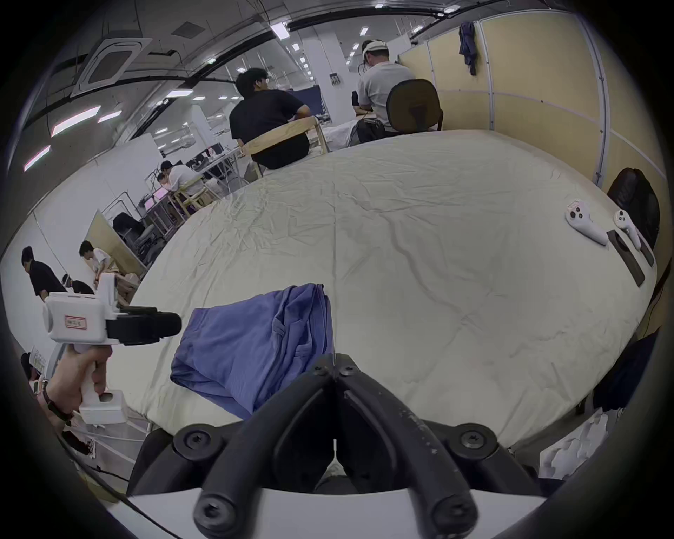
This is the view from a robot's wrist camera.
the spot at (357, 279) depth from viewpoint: 30.3 cm
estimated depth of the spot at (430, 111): 94.7 cm
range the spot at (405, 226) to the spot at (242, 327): 32.5 cm
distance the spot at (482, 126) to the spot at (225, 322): 206.4 cm
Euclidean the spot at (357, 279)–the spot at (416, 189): 29.3 cm
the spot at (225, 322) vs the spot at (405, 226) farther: the spot at (405, 226)
